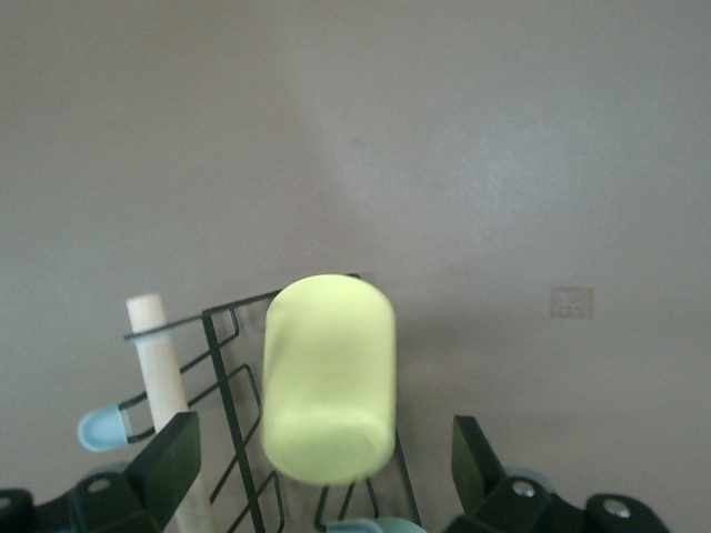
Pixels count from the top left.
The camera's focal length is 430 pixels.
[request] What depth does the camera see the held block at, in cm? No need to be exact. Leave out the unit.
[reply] no held block visible
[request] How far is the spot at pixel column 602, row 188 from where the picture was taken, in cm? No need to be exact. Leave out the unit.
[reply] 31
